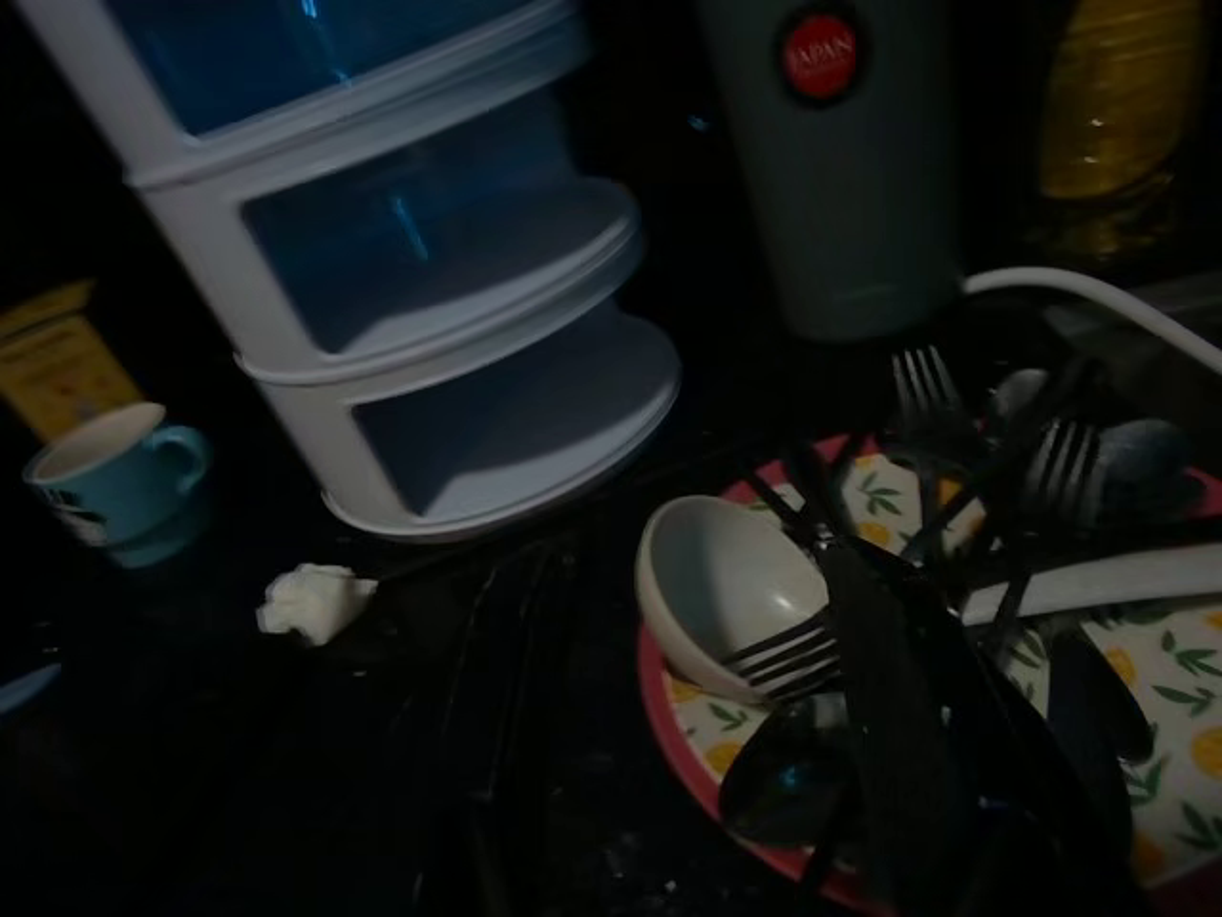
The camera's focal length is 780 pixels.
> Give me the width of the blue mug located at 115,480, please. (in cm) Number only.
10.0
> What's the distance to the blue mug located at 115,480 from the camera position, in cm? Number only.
45.0
